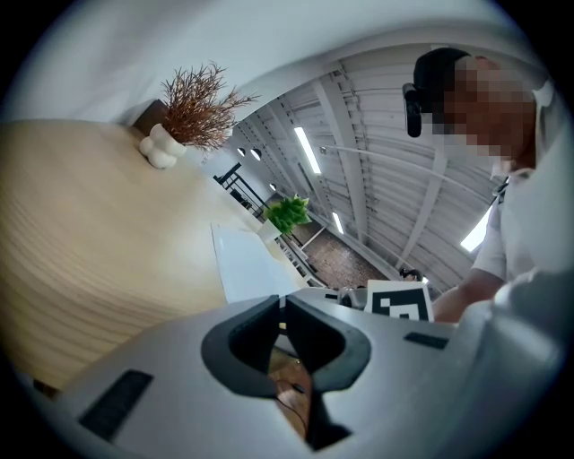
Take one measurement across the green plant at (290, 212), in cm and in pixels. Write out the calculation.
True span ≈ 19.5 cm
Edges: (273, 223), (308, 202)
Span in the image = √((308 − 273)² + (223 − 202)²) = 41 px
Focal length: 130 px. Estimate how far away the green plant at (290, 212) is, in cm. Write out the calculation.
Distance from the camera = focal length × true span ÷ span in the image = 130 × 19.5 ÷ 41 = 61.8 cm
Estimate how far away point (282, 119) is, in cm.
304.8
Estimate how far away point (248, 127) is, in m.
4.364
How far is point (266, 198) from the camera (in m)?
5.188
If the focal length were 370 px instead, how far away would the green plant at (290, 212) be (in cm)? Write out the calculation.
Distance from the camera = focal length × true span ÷ span in the image = 370 × 19.5 ÷ 41 = 176.0 cm
